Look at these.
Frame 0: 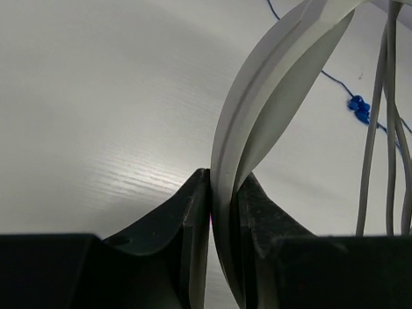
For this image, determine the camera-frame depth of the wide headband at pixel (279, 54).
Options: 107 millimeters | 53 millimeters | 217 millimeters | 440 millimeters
107 millimeters
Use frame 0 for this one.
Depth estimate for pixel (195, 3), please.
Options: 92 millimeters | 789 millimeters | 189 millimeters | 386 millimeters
386 millimeters
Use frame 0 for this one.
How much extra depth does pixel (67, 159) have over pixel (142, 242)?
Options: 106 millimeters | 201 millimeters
201 millimeters
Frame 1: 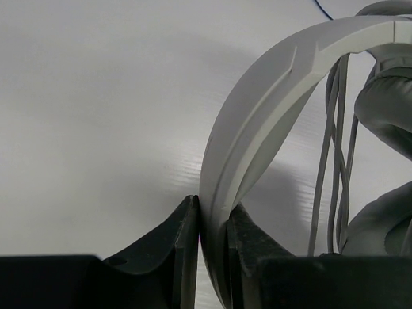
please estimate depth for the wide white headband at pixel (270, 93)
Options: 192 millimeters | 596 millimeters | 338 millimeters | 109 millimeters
109 millimeters
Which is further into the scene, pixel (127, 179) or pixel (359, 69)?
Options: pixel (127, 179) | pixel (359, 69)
pixel (359, 69)
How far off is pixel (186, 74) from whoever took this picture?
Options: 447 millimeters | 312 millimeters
312 millimeters
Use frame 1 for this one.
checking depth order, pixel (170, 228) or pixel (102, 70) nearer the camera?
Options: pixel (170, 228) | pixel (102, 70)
pixel (170, 228)
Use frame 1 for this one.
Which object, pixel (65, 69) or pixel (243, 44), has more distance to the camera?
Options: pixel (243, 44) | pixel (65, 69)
pixel (243, 44)
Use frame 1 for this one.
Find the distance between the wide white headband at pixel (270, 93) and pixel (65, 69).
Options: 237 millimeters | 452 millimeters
237 millimeters
